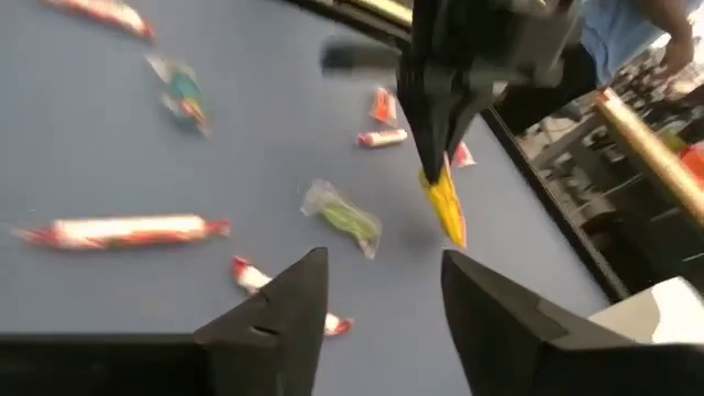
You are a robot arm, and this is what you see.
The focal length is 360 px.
Depth reading at the packet near (446, 208)? Round it. Say it as you would aloud.
Twenty-eight centimetres.
Is the point at (601, 142) or is the point at (321, 172) the farther one from the camera?
The point at (601, 142).
Please tell me the depth of the point at (380, 174) as seen from the camera. Round it. Say it as you would aloud.
Thirty-four centimetres.
Estimate the camera's range to the point at (94, 175). Round it. Say it as you would aloud.
Nineteen centimetres.
Please give distance of the packet near (446, 208) from the point at (602, 238). Round it. Say it as you would aloud.
Two hundred thirty-two centimetres.
